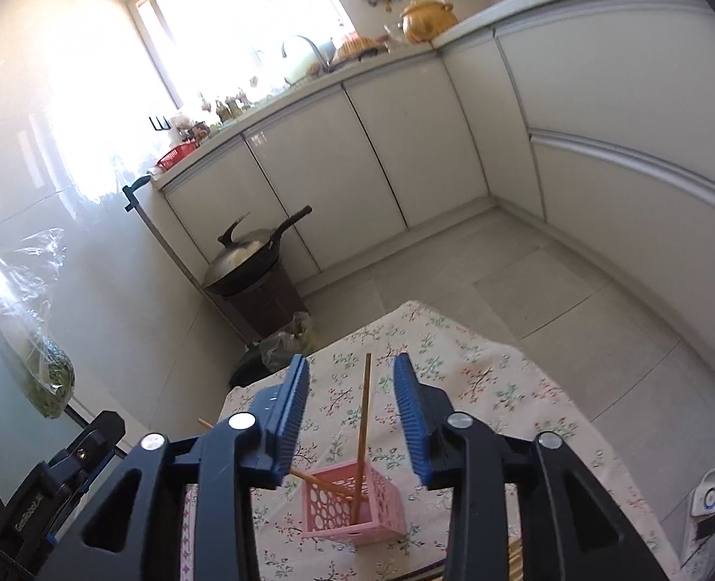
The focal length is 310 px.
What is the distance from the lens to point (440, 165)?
1105 mm

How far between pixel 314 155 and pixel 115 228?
726mm

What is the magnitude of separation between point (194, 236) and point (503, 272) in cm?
115.6

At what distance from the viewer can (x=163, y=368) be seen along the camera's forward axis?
69.0cm

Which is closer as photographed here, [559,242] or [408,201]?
[559,242]

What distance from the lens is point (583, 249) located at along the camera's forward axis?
750 millimetres

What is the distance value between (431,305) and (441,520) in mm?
749

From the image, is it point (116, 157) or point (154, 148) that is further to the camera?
point (154, 148)

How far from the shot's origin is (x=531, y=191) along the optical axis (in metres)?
0.864

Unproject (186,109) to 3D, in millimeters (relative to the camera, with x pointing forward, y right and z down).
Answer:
(1286, -950, -1012)

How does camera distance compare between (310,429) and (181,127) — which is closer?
(310,429)

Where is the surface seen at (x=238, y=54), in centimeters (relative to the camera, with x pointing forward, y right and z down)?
(122.7, -66.1, -132.3)

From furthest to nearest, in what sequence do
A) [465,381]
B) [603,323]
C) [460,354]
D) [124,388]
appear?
[603,323] > [124,388] > [460,354] > [465,381]

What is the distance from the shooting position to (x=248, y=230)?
3.600ft

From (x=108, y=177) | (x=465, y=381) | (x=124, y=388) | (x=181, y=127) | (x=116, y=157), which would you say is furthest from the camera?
(x=181, y=127)

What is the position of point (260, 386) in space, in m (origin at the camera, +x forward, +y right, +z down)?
(0.566, -0.194, 0.192)

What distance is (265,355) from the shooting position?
2.845ft

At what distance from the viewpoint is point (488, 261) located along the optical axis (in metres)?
0.998

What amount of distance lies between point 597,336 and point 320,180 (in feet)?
3.359

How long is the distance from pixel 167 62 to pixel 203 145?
1032 millimetres

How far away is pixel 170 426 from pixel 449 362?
2.240ft

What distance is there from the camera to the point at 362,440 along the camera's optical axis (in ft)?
0.832

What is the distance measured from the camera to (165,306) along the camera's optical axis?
0.805 metres
